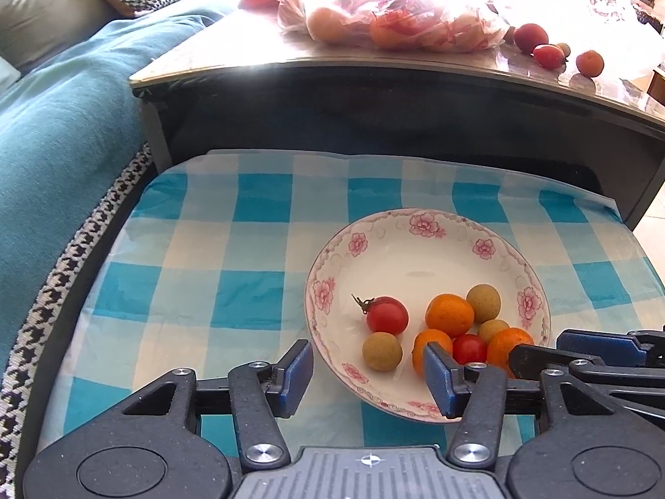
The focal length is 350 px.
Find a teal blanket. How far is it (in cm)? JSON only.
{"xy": [79, 150], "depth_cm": 22.2}
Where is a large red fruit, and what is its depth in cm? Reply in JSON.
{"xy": [529, 35], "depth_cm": 31.3}
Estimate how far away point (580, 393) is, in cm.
7.9
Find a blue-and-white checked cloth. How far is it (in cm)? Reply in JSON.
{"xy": [202, 277], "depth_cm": 27.1}
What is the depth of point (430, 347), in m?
0.137
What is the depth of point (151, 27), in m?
0.396
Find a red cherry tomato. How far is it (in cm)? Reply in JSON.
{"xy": [385, 314], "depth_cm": 23.9}
